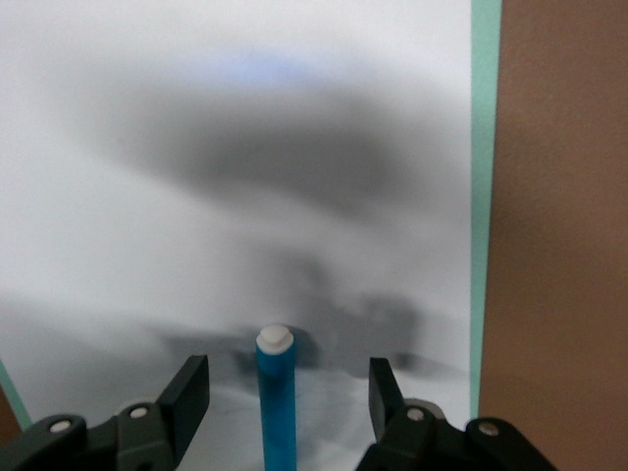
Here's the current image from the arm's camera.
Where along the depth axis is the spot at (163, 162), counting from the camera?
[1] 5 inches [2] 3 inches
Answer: [1] 5 inches
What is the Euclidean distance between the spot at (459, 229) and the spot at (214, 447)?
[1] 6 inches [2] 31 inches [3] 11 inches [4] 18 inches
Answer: [1] 6 inches
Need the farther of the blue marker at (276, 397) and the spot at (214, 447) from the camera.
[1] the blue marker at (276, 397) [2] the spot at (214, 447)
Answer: [2] the spot at (214, 447)
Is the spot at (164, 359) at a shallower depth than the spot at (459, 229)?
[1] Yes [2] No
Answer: [2] No
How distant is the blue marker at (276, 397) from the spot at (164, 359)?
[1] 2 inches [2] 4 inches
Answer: [1] 2 inches
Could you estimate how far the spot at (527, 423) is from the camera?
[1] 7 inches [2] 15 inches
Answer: [1] 7 inches
